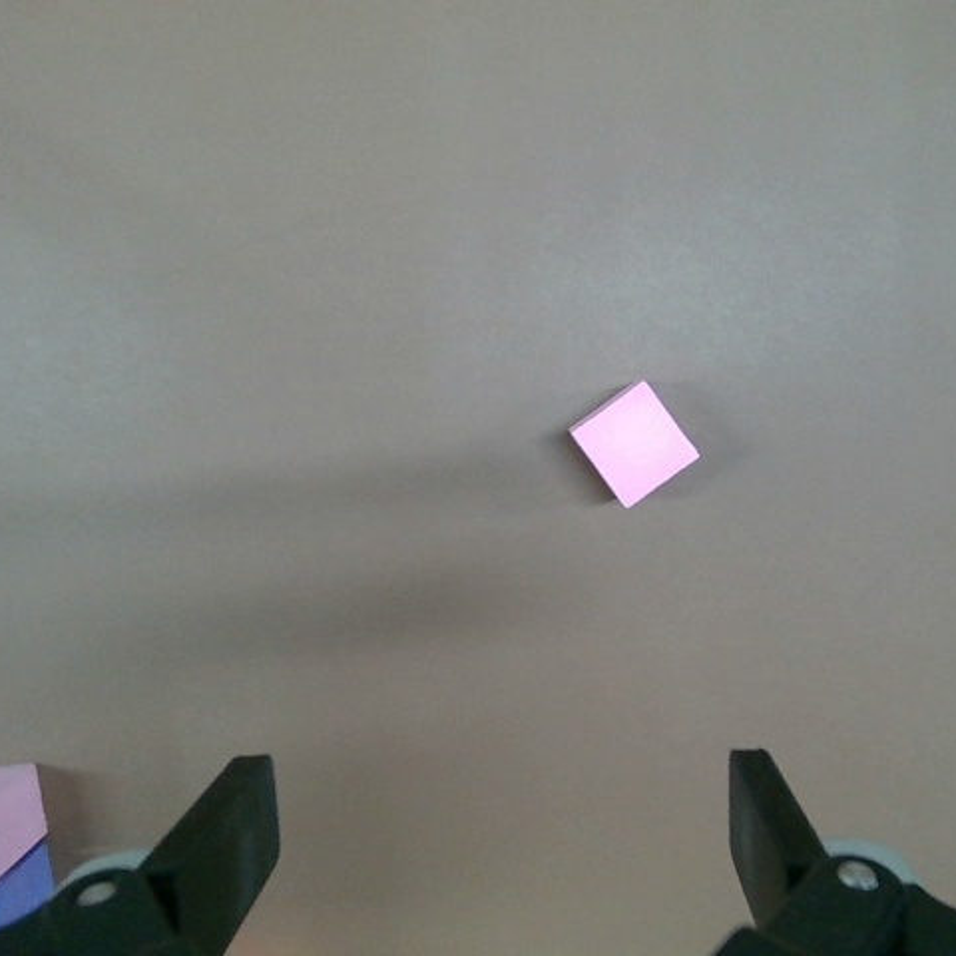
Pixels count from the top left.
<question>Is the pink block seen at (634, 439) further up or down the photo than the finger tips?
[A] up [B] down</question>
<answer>A</answer>
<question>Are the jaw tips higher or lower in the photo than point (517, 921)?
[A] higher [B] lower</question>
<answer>A</answer>
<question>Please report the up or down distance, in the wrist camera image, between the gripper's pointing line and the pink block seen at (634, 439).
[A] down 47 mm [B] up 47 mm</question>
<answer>B</answer>
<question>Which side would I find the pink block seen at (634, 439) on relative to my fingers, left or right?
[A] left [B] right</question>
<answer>B</answer>
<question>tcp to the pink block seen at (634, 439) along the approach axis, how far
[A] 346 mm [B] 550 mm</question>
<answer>A</answer>
